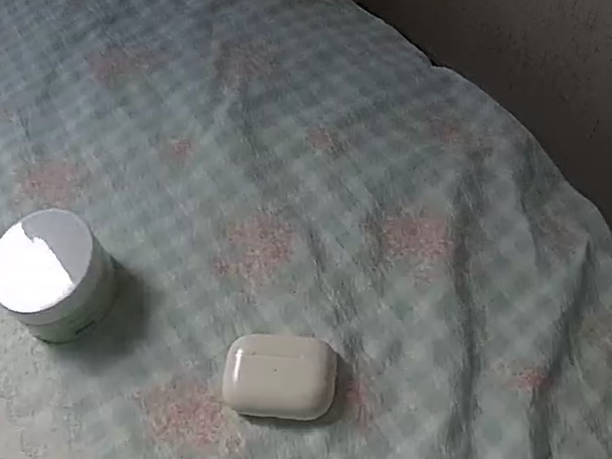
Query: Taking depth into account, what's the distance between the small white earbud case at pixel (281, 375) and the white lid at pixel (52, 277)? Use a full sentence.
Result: The segment joining the small white earbud case and the white lid has a length of 13.8 cm.
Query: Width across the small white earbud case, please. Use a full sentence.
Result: The estimated width of the small white earbud case is 5.8 cm.
